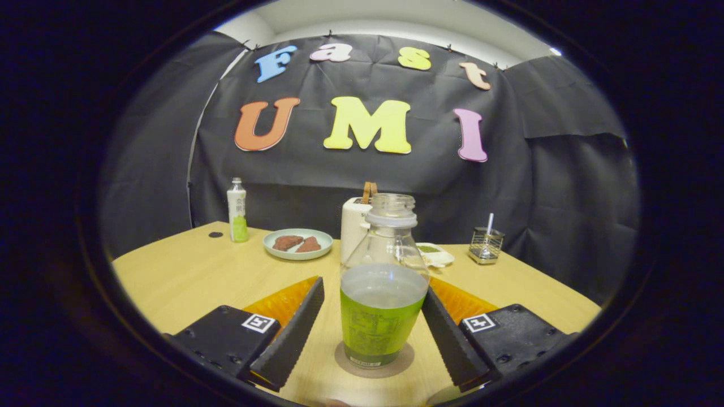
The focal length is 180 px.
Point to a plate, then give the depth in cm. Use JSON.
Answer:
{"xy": [297, 252], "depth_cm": 38.9}

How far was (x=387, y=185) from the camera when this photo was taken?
0.660 meters

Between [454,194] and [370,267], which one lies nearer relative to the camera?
[370,267]

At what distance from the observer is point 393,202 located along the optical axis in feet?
0.385

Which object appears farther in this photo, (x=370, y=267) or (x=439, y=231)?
(x=439, y=231)

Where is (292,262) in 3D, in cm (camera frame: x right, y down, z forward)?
(-17.8, 15.1, 38.7)

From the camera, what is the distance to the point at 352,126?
65.5 centimetres

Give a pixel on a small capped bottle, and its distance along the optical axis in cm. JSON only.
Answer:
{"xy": [237, 210], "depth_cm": 43.8}

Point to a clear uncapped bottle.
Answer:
[383, 293]

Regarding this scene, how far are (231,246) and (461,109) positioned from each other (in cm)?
108.1

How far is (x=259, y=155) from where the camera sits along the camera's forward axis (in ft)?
2.086

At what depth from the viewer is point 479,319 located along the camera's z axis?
0.209 feet

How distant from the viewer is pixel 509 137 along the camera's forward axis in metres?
0.639

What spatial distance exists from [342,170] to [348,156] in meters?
0.068

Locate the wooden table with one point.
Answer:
(186, 282)

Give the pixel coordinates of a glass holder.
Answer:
(486,244)

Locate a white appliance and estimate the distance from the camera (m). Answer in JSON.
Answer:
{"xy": [355, 226], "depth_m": 0.361}

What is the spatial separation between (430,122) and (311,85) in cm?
58.4

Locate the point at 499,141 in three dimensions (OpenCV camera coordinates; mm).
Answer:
(633, -364, 644)

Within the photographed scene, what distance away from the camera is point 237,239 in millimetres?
444

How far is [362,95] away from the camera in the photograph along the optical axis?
65.1 cm

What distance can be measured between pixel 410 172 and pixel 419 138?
6.80 inches
